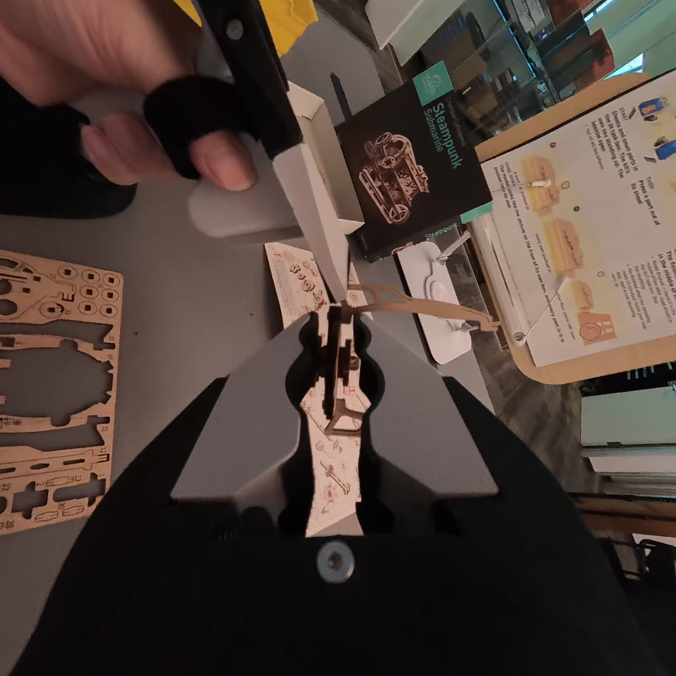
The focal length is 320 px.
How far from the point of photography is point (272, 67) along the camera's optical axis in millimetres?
108

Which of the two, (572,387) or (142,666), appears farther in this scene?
(572,387)

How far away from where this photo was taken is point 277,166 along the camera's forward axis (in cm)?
12.1

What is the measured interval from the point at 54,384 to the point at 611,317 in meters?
0.551

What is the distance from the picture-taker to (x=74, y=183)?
22.7 centimetres

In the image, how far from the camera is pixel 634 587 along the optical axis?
2.102 feet

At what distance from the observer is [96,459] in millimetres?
205

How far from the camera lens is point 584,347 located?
1.310 feet

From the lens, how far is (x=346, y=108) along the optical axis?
547 millimetres

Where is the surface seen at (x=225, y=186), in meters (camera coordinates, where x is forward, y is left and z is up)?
(0.128, 0.045, 0.060)

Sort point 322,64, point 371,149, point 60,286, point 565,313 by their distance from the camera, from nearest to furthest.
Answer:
point 60,286, point 565,313, point 371,149, point 322,64

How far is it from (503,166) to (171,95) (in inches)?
17.22

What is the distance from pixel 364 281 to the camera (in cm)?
45.2

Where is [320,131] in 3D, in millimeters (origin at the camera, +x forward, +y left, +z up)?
(456, 23, 294)

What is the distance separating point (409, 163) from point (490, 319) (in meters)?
0.333

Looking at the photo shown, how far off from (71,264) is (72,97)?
0.403ft

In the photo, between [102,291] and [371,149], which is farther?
[371,149]

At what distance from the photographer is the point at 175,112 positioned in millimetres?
117

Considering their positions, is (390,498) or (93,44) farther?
(93,44)

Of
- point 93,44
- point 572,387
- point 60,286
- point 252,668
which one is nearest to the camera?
point 252,668

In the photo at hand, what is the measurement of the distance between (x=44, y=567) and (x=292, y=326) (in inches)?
8.17

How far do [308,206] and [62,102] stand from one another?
0.399 ft

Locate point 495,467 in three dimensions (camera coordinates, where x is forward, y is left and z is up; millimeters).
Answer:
(68, -34, -28)
